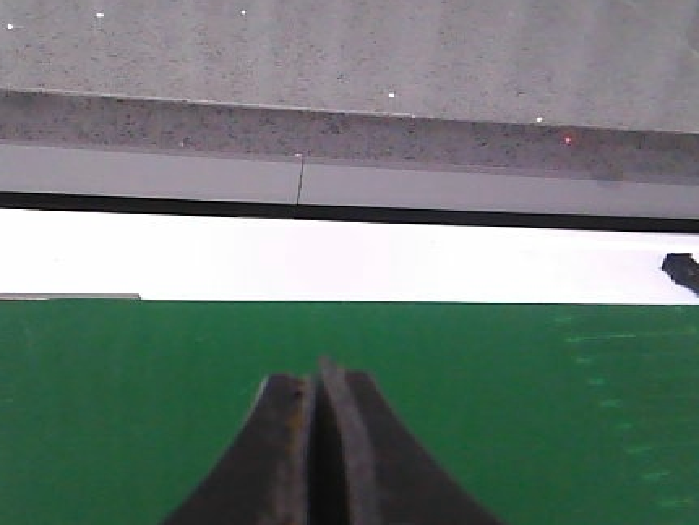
Operator: What's the distance to the green belt seen at <119, 409> from the camera position in cm? Tell me briefly.
Robot: That's 35.0cm.
Operator: What's the distance to the surface at <231, 426> from the camera position in cm? Tell me briefly.
Robot: That's 35.1cm.
Operator: What's the distance to the surface at <31, 404> from the camera position in cm? Tell me briefly.
Robot: That's 34.5cm.
Operator: What's the distance to the surface at <271, 146> from the camera position in cm? Tell me briefly.
Robot: That's 57.6cm.
